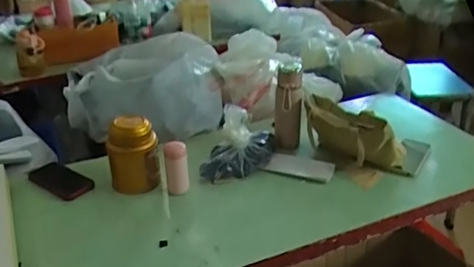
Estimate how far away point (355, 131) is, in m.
1.104
